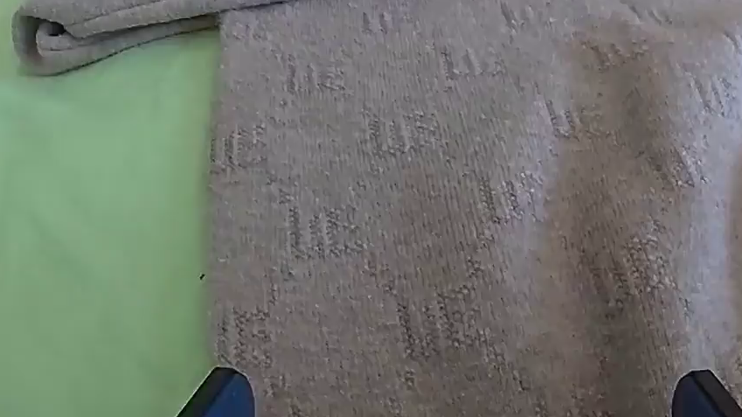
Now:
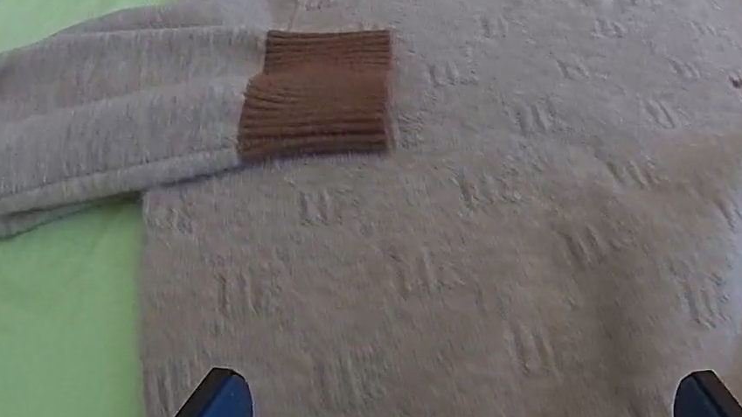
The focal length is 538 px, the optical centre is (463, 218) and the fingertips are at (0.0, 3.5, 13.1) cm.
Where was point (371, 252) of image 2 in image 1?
[425, 50]
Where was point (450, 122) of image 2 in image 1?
out of view
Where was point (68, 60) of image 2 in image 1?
out of view
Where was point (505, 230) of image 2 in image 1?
[540, 41]
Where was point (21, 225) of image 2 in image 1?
[102, 51]
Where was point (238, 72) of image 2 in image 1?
out of view
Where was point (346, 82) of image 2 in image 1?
out of view
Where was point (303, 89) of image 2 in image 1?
out of view
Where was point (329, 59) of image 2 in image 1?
out of view
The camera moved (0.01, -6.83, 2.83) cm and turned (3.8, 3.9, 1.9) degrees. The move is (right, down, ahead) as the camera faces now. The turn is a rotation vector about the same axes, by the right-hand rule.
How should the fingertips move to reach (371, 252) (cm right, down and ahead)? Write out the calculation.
Same point in image 1: (425, 50)
Lens distortion: small
With the camera's turn undone = (425, 50) rotated by (-3.8, -3.9, -1.9) degrees = (384, 89)
Disparity in y = 89 - 252 = -163 px
Pixels from centre = 89 - 218 = -129 px
Depth = (focal length · move down - pixels from centre · move ahead) / disparity = (538 · (-6.83) - (-129) · 2.83) / (-163) = (-3674.54 - (-365.07)) / (-163) = -3309.47 / (-163) = 20.3 cm
Right of the camera = (x - centre x) · depth / focal length = (371 - 463) · 20.3 / 538 = -3.5 cm
Down from the camera = (y - centre y) · depth / focal length = (252 - 218) · 20.3 / 538 = 1.3 cm
Offset = (right, down, depth) - fingertips = (-3.5, 1.3, 20.3) - (0.0, 3.5, 13.1) = (-3.5, -2.2, 7.2) cm
If I closed now, would that point be between the fingertips? no
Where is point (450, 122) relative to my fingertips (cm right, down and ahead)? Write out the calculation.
Same point in image 1: out of view, so can't triangulate
Depth ≈ 23.7 cm
Right of the camera = (x - centre x) · depth / focal length = (450 - 463) · 23.7 / 538 = -0.6 cm
Down from the camera = (y - centre y) · depth / focal length = (122 - 218) · 23.7 / 538 = -4.2 cm
Offset = (right, down, depth) - fingertips = (-0.6, -4.2, 23.7) - (0.0, 3.5, 13.1) = (-0.6, -7.7, 10.6) cm
If I closed now, would that point be between the fingertips? no
